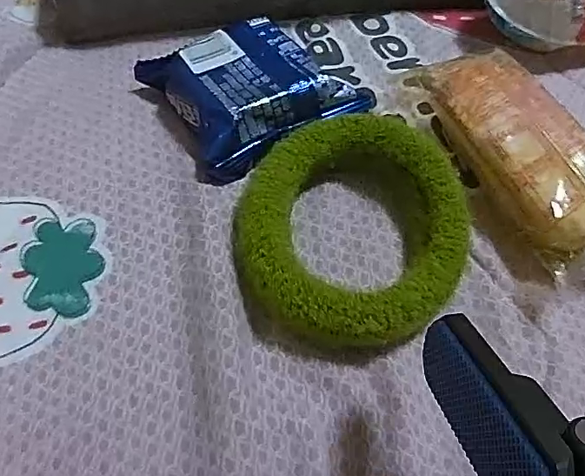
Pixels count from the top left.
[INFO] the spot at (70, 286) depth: 16 centimeters
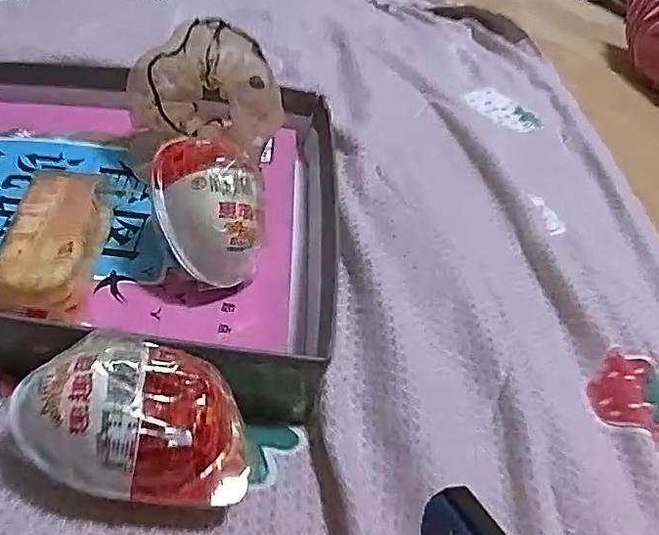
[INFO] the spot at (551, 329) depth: 29 centimeters
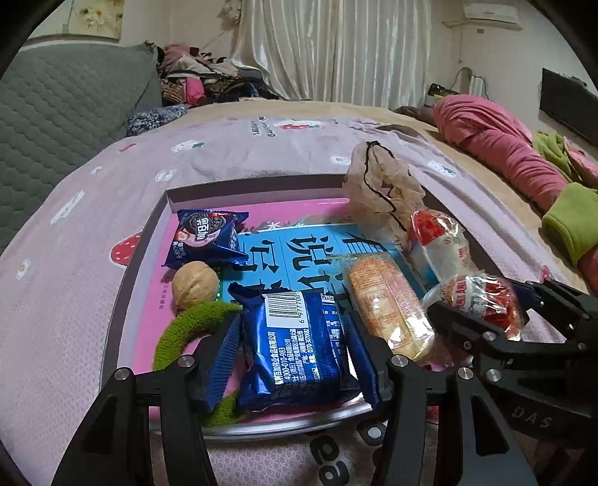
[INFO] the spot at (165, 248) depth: 19 centimeters
